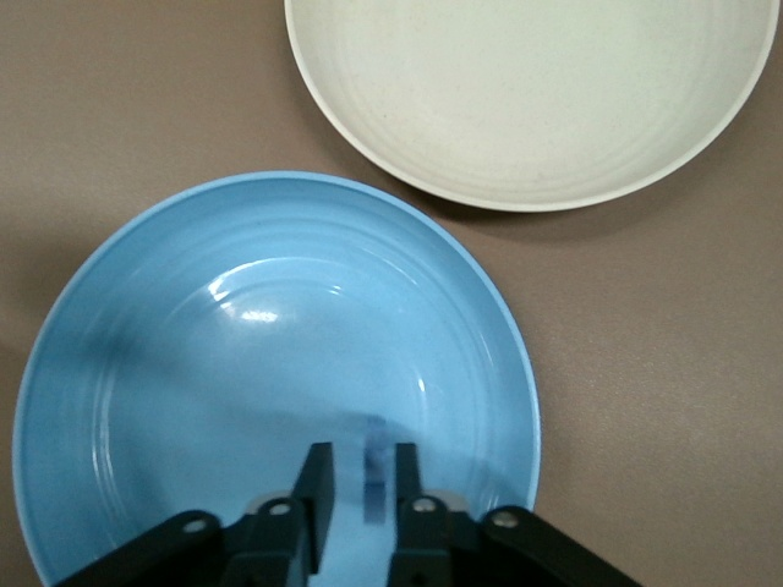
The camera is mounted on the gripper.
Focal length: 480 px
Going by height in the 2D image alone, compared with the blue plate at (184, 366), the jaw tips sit lower.
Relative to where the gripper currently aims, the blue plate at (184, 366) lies 7.9cm to the left and 2.5cm up.
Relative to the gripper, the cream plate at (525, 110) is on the right.
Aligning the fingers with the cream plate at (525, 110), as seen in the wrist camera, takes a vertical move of 13.6cm up.
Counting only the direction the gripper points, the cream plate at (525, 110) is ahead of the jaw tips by 6.1cm.
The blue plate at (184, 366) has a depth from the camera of 20.2cm.
